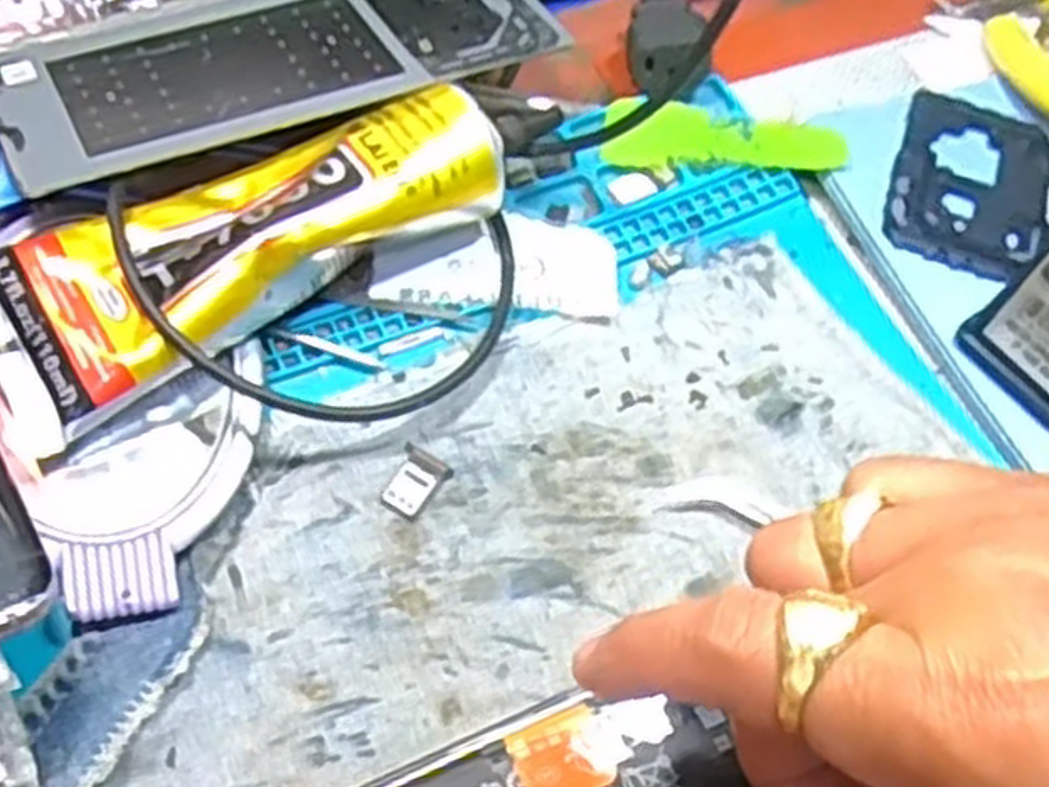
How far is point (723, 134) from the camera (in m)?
0.35
